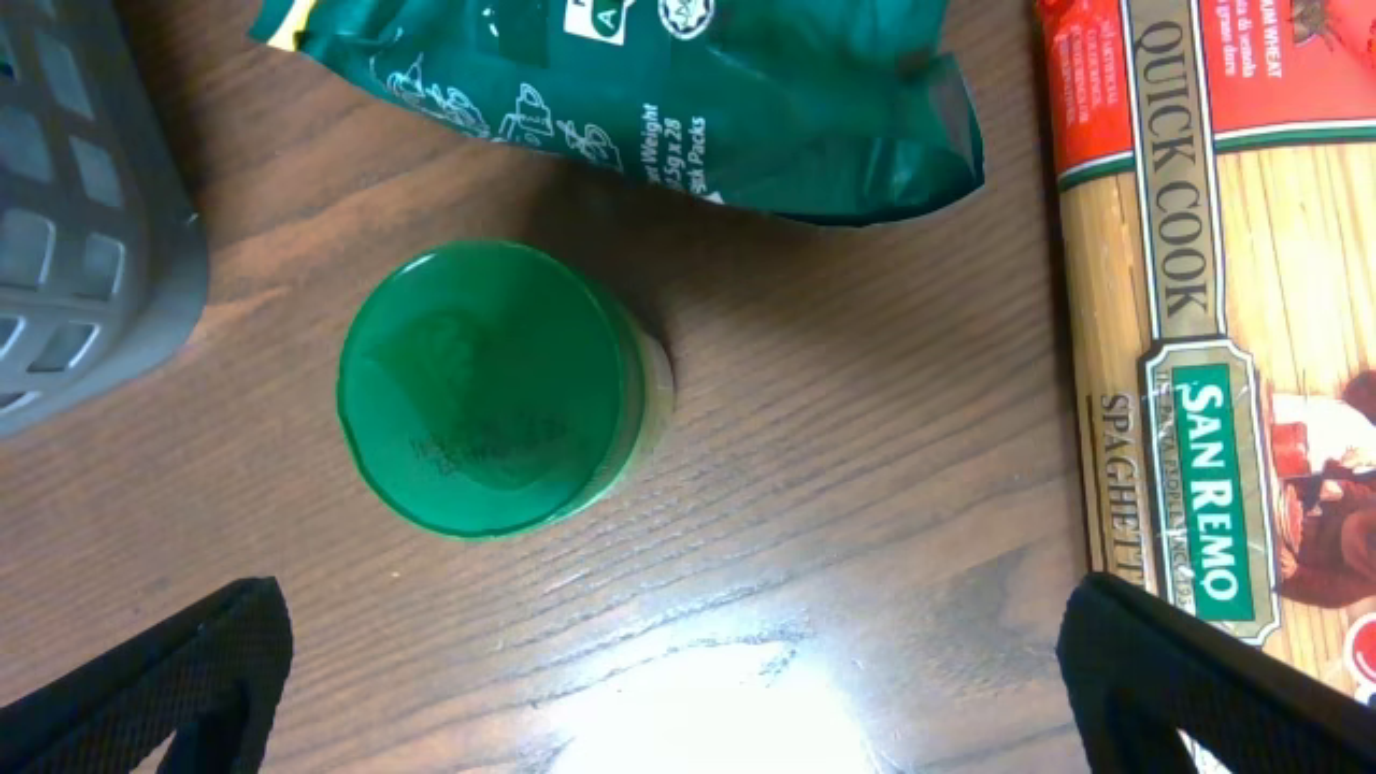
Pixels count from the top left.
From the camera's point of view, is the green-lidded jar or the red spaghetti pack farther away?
the red spaghetti pack
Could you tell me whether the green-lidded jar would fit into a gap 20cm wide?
yes
